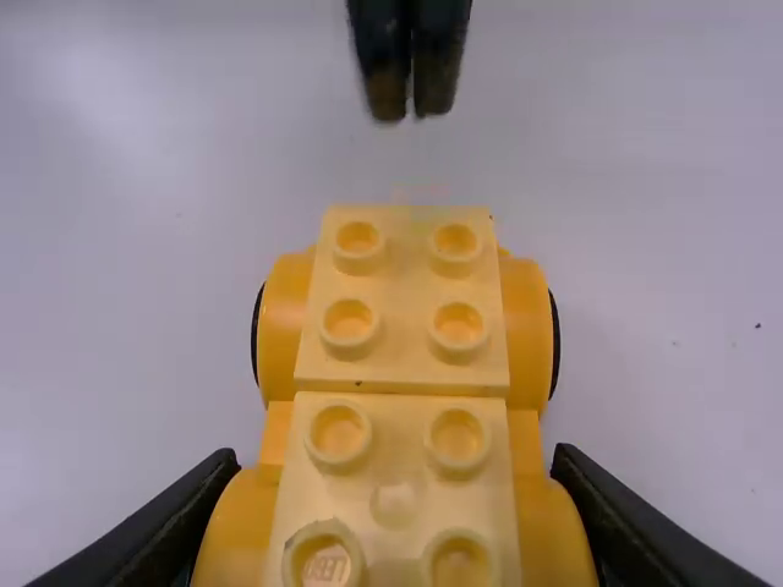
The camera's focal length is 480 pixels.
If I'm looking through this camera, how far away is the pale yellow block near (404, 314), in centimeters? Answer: 7.6 cm
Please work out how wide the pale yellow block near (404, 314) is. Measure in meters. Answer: 0.031 m
